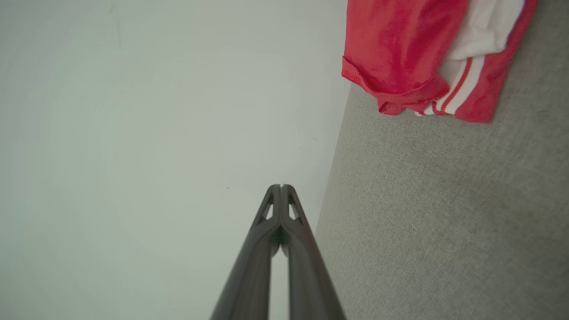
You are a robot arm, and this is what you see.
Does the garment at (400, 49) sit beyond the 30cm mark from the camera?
no
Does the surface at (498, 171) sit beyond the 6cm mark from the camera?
yes
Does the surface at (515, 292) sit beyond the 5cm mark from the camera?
yes
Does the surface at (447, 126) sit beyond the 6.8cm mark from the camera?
yes
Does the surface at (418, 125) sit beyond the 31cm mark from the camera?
no
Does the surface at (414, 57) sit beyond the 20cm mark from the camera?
no
